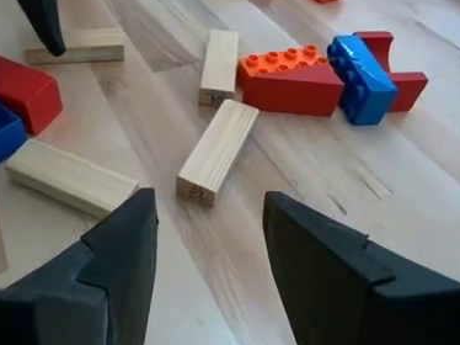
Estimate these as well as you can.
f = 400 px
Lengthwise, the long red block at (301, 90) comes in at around 6.3 centimetres.
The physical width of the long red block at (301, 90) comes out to 3.0 centimetres.
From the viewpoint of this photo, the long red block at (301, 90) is 27.3 centimetres away.
